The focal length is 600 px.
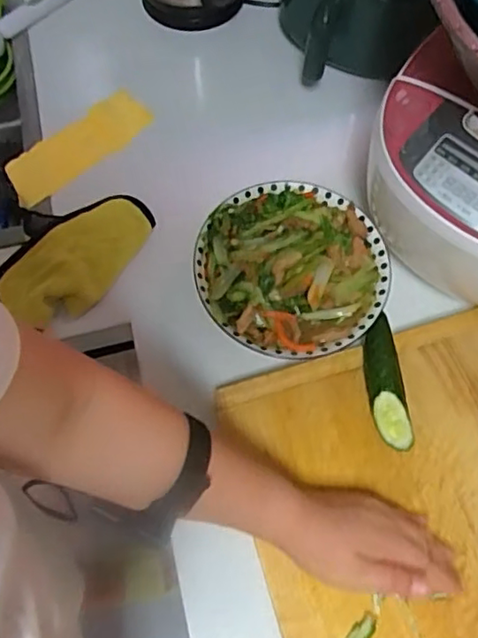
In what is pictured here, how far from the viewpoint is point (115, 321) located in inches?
25.75

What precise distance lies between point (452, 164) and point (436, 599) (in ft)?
1.20

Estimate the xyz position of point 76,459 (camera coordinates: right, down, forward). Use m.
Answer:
(-0.108, 0.093, 0.407)

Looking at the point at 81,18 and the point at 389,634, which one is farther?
the point at 81,18

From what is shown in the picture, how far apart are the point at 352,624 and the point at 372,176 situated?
414 mm

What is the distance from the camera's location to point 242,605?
551 mm

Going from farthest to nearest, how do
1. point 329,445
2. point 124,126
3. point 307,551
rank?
point 124,126 → point 329,445 → point 307,551

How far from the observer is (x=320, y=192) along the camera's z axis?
0.65m

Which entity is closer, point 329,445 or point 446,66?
point 446,66

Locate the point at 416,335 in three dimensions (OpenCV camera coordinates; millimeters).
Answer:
(182, 15, 620)

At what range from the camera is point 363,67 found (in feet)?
2.50

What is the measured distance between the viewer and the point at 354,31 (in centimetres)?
70.4

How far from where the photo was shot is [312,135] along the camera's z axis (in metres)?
0.80

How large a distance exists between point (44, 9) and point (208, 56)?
254 millimetres

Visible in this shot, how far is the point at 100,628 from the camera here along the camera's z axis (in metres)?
1.22

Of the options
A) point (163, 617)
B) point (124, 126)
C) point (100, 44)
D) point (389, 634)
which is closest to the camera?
point (389, 634)

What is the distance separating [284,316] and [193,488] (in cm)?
19.2

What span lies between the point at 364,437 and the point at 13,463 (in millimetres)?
318

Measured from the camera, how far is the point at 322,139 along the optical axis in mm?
794

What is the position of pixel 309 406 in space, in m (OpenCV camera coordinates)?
(0.068, 0.084, 0.592)

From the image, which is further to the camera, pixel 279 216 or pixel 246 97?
pixel 246 97

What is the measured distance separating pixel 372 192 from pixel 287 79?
263mm

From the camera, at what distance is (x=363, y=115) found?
78.0 centimetres
